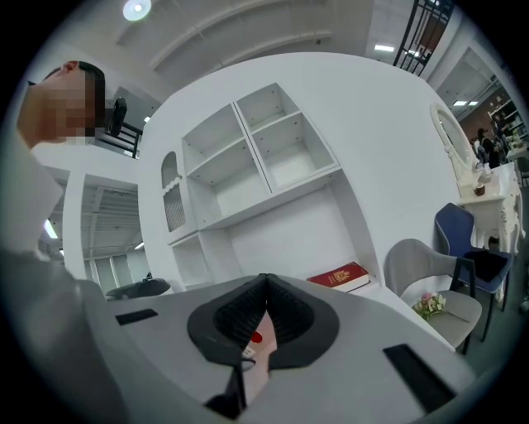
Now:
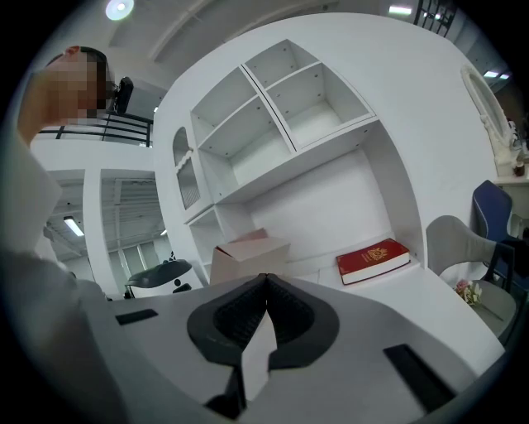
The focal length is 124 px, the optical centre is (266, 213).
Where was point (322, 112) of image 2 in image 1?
[299, 153]
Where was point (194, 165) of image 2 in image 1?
[182, 191]
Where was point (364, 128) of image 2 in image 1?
[329, 175]
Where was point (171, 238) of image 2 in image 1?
[149, 256]
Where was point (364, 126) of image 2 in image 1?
[329, 173]
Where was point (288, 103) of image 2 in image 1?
[270, 145]
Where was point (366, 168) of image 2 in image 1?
[332, 203]
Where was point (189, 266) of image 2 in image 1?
[168, 286]
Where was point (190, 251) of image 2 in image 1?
[170, 271]
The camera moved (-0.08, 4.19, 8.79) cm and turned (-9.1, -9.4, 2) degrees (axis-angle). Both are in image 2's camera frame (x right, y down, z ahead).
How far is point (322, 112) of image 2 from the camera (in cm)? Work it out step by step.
In image 1: (299, 153)
Lens distortion: too large to triangulate
Depth ~ 50.3 cm
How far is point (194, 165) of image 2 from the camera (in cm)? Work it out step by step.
In image 1: (182, 191)
Lens distortion: too large to triangulate
Depth ~ 55.4 cm
